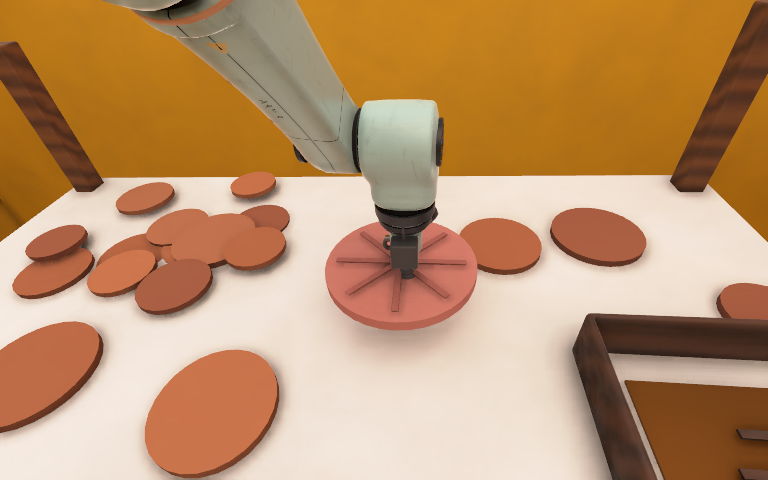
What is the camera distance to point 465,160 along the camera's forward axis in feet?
4.497

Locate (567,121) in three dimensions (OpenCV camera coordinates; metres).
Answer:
(0.597, -0.386, 1.244)

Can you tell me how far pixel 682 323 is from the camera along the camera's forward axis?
45.0 cm

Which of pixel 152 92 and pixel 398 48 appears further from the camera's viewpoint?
pixel 152 92

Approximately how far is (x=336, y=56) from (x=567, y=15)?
2.201 feet

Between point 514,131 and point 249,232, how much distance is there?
3.139 ft

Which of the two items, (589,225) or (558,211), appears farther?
(558,211)

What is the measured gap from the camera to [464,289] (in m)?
0.484

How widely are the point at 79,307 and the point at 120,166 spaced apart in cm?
115.4

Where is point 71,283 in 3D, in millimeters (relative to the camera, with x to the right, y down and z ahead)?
(-546, 76, 668)

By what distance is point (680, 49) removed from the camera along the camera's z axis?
1082mm

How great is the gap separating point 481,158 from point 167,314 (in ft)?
3.610

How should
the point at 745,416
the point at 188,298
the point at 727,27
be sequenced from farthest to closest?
the point at 727,27, the point at 188,298, the point at 745,416

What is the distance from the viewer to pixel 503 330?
538 millimetres

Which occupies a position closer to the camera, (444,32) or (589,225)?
(589,225)

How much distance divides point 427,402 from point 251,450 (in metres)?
0.210

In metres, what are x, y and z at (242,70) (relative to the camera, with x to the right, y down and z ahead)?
(-0.082, -0.099, 0.223)

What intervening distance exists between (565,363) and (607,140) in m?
1.050

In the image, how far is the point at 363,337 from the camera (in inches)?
21.46

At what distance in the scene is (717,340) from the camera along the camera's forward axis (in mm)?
463

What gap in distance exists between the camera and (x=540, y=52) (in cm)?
112.4

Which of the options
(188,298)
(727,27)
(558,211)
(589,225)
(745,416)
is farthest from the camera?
(727,27)

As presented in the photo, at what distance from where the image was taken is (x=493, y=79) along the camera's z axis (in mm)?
1186
